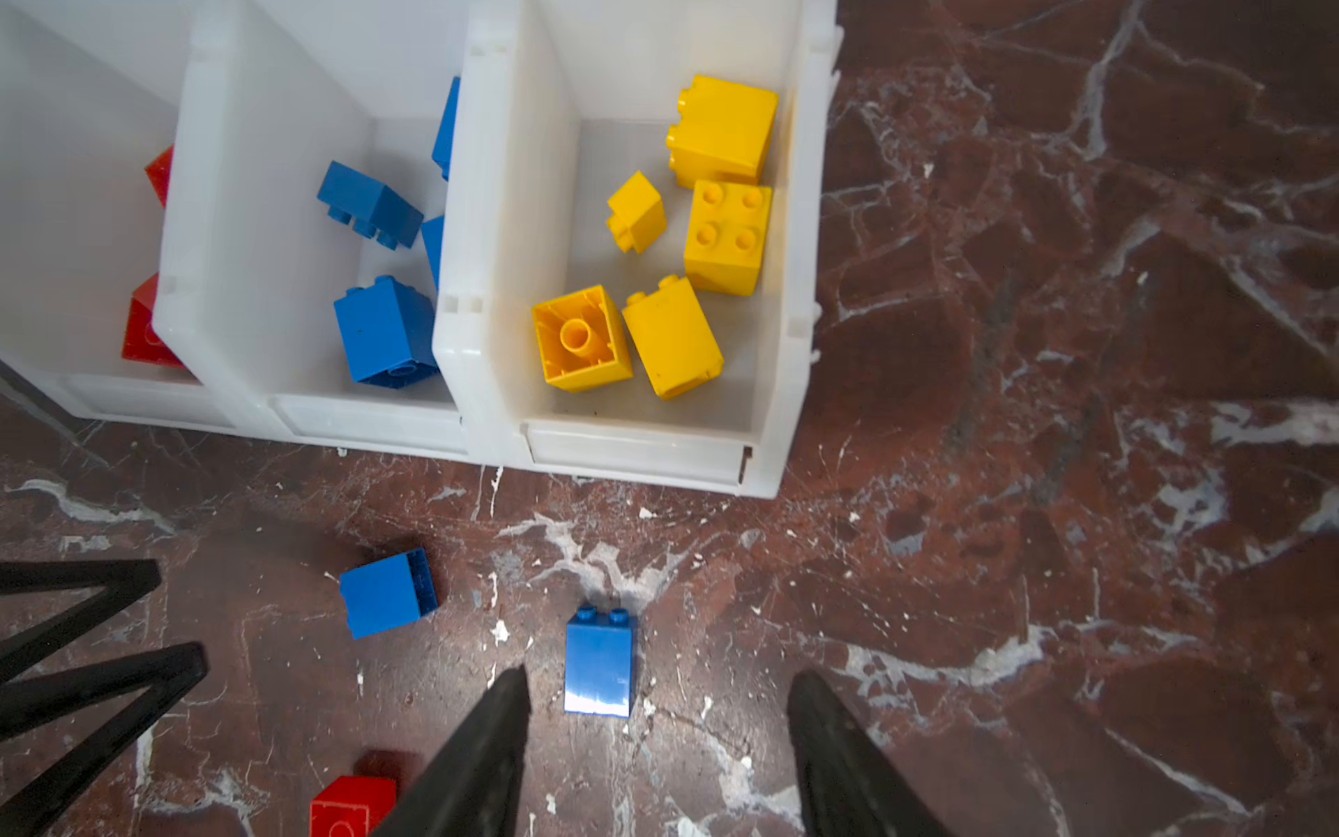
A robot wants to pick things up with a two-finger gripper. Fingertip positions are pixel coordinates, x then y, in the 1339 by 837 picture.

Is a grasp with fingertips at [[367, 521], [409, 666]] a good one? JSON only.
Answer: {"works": true}

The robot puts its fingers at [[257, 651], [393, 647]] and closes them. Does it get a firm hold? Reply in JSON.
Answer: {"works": false, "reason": "slips"}

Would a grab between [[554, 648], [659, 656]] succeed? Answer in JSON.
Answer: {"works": true}

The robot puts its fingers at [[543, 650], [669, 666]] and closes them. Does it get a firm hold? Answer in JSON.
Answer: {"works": true}

